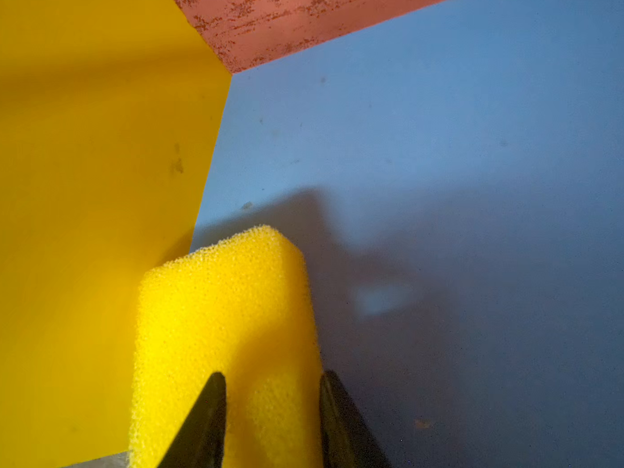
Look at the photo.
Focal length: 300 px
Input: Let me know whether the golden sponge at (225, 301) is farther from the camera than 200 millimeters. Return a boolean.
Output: false
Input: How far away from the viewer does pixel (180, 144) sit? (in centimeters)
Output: About 14.9 centimeters.
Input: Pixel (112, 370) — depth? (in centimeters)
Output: Its depth is about 11.7 centimeters.
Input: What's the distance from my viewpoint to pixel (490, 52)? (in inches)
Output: Roughly 4.9 inches from the viewpoint.
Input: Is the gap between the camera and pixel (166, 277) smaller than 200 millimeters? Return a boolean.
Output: true
